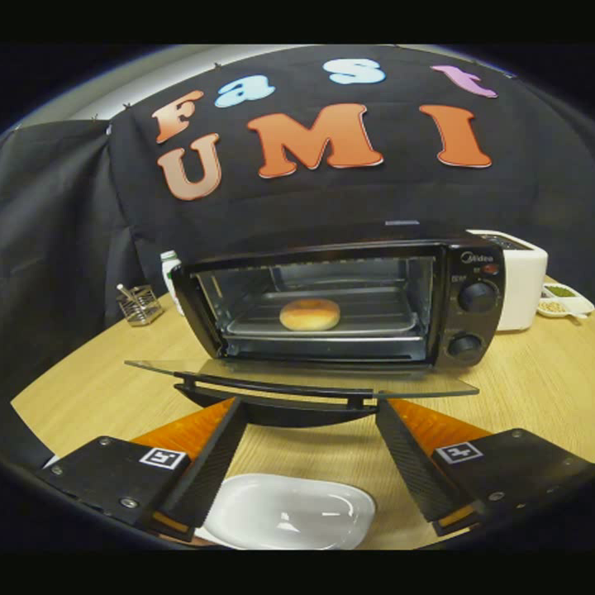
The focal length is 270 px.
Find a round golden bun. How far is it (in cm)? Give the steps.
Location: (309, 314)
Edge pixels: (279, 314), (340, 314)
Size in the image = 340 - 279 = 61 px
True size ~ 7.3 cm
Depth = focal length * true size / size in the image = 270 * 7.3 / 61 = 32.3 cm
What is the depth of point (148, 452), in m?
0.07
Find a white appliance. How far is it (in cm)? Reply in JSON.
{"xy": [523, 278], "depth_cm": 30.0}
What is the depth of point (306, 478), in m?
0.20
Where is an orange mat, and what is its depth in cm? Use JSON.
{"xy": [188, 430], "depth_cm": 10.5}
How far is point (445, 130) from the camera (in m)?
0.59
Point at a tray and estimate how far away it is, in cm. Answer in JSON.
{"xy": [380, 322], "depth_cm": 32.0}
